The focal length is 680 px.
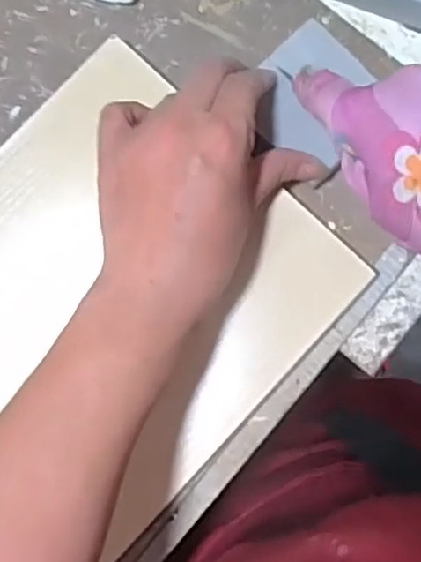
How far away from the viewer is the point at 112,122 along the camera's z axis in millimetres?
331

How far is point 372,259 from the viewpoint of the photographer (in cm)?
37.5

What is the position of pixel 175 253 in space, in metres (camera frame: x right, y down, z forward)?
(-0.015, -0.013, 0.298)

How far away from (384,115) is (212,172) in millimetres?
79

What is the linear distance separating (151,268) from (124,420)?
0.07 metres

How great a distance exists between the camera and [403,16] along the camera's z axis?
0.38 metres

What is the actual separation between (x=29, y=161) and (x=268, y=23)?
0.520 feet

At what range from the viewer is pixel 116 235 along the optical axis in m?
0.32

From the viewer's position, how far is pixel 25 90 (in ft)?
1.28

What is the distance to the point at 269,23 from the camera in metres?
0.39

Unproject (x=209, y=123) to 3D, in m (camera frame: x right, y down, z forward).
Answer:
(-0.001, -0.070, 0.294)

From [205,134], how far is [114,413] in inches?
4.84

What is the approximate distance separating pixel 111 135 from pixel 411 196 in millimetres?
150

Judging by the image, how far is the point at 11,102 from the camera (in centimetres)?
39.2

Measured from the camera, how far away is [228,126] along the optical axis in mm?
297

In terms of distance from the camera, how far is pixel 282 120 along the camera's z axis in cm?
35.9

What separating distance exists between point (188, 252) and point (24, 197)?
0.402 ft

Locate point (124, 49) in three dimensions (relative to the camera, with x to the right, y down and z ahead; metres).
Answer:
(-0.048, -0.130, 0.373)
